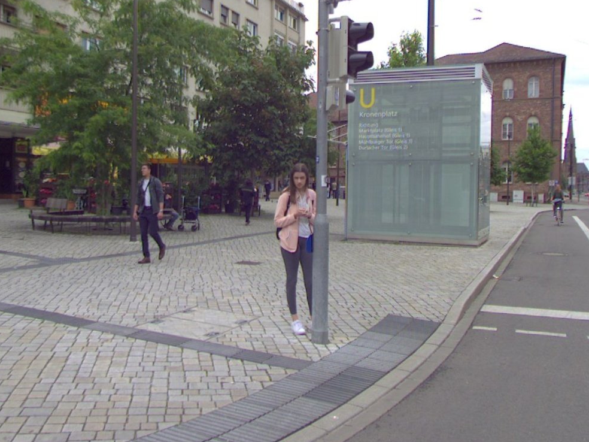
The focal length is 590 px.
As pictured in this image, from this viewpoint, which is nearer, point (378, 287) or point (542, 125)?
point (378, 287)

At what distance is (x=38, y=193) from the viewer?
24058 millimetres

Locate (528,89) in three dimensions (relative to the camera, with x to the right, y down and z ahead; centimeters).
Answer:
(2757, -1508, 7240)

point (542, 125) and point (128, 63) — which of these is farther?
point (542, 125)

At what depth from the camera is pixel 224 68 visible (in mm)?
22235

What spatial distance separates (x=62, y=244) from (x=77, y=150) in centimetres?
284

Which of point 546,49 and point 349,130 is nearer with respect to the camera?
point 349,130

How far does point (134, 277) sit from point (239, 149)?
52.3ft

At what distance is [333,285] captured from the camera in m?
8.73

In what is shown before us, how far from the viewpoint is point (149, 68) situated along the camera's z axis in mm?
15478

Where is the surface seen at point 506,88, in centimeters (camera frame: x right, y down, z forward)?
(2735, -1665, 7899)

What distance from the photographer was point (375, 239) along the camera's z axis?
1594 cm

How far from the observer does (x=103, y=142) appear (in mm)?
15351

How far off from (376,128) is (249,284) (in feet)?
27.5

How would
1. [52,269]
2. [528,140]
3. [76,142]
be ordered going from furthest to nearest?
[528,140] → [76,142] → [52,269]

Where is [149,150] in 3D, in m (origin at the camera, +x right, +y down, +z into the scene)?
(-4.31, -2.02, 17.24)

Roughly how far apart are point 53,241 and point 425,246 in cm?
882

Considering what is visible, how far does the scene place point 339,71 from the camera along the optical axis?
5857 mm

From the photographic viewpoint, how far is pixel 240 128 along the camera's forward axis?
23609 millimetres

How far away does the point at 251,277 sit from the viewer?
9.46 meters

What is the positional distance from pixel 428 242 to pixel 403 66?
4414 millimetres

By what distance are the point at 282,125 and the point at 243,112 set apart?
192 cm

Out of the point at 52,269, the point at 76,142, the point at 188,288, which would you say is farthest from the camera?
the point at 76,142
